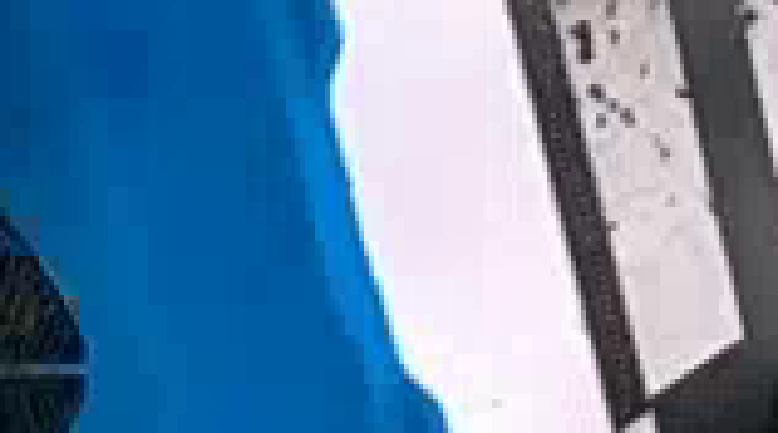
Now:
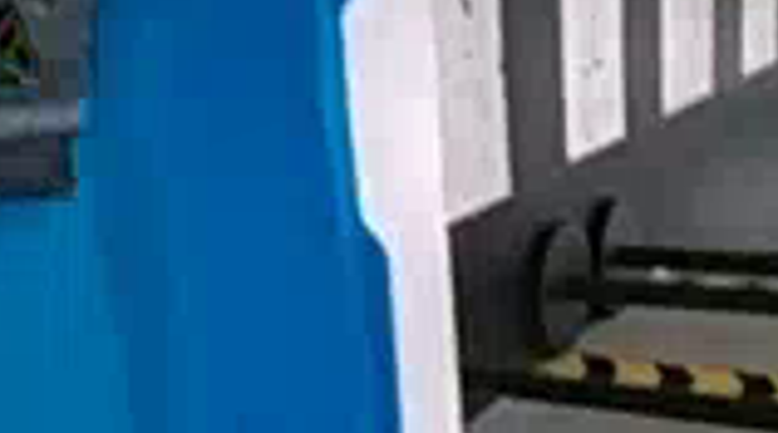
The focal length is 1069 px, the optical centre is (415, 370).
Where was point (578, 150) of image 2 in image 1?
out of view
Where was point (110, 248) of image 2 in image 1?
out of view
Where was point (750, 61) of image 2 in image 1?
out of view
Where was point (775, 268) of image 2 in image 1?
out of view
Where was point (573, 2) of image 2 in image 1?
out of view
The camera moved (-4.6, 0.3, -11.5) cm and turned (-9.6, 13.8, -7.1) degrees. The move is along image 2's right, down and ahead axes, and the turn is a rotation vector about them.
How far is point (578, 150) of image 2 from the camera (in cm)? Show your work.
Same point in image 1: out of view, so can't triangulate
Estimated depth ≈ 267.7 cm
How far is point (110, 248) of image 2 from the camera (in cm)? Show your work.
Same point in image 1: out of view, so can't triangulate
Estimated depth ≈ 36.3 cm
